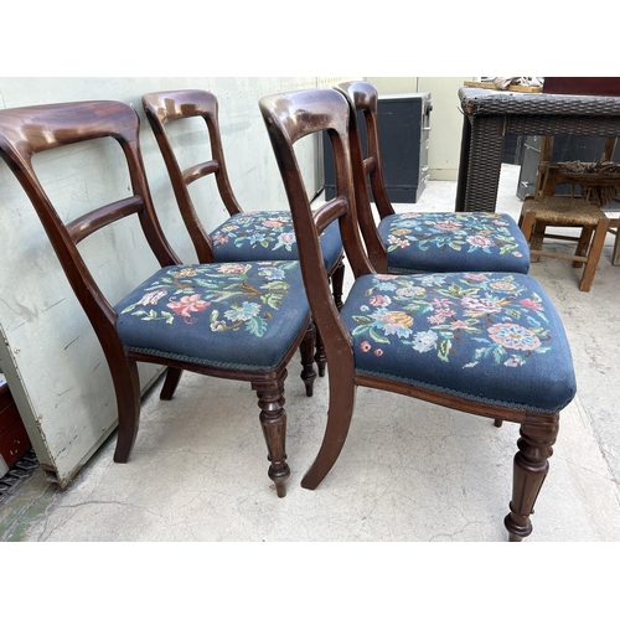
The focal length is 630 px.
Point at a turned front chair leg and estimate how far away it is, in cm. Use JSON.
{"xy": [530, 475], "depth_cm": 108.6}
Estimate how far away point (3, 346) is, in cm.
118.6
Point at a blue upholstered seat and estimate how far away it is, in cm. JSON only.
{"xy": [463, 337], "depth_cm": 108.3}
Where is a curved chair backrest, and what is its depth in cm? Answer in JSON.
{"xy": [331, 211], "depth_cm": 120.5}
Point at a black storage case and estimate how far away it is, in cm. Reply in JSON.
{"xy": [396, 146], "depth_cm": 320.5}
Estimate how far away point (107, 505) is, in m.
1.327
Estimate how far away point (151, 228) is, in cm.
140.4
